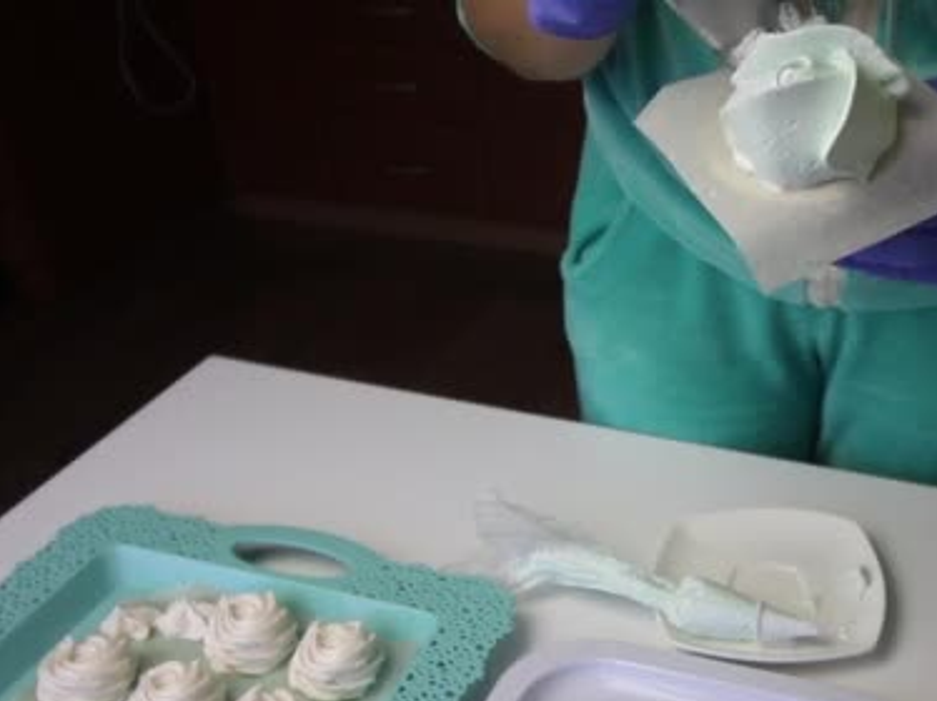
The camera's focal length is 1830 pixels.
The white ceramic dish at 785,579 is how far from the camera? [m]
Approximately 1.27 metres

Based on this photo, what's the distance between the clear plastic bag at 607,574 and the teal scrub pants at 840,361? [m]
Approximately 0.26 metres

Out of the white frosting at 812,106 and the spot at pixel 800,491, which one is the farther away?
The spot at pixel 800,491

